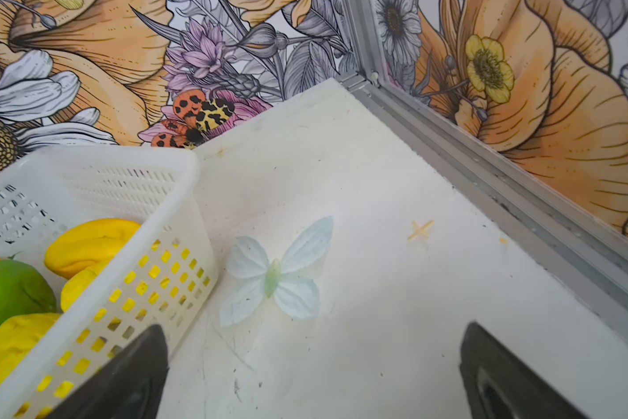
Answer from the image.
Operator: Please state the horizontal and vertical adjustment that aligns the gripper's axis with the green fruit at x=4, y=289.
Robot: left 10.2 inches; down 4.3 inches
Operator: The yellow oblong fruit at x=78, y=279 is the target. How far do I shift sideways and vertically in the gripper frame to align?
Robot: left 7.4 inches; down 3.8 inches
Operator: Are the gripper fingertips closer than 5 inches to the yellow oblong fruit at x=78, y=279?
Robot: no
